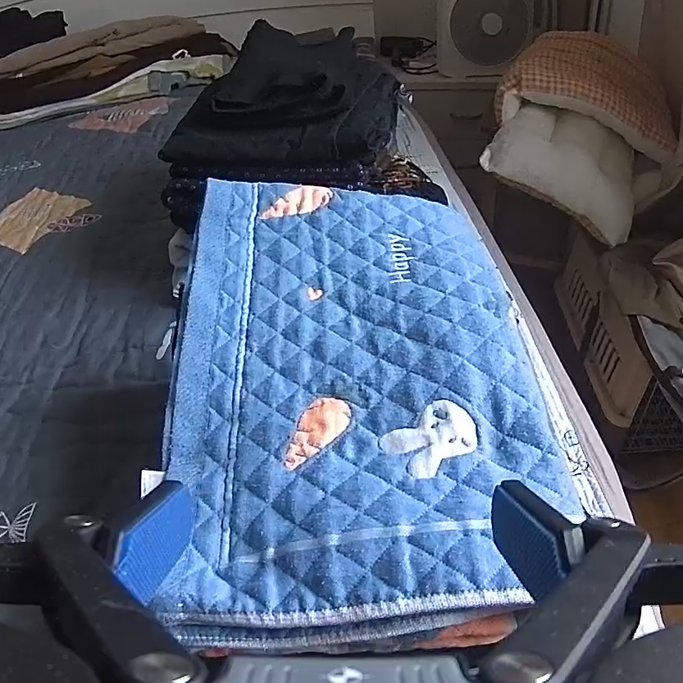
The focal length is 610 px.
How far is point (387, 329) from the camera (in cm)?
44.0
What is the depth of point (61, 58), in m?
1.353
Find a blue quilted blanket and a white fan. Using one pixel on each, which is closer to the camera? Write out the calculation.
Blue quilted blanket: pixel (355, 395), depth ≈ 39.8 cm
White fan: pixel (492, 14), depth ≈ 162.7 cm
Compare the depths: 39.8 < 162.7
Closer to the camera: blue quilted blanket
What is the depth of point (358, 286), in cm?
48.2
